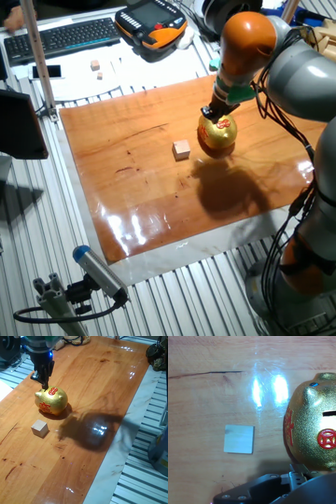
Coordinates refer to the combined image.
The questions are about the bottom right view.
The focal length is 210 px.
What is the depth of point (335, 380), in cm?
34.3
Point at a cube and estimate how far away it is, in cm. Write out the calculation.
Position in the image: (238, 438)
Opposite edges: (224, 438), (253, 440)
Size in pixels = √((253 − 224)² + (440 − 438)²) = 29 px
True size ≈ 5.2 cm
Depth = focal length × true size ÷ size in pixels = 210 × 5.2 ÷ 29 = 37.7 cm
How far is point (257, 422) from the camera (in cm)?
42.0
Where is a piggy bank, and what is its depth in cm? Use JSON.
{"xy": [327, 423], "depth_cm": 29.8}
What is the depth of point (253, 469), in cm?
42.0
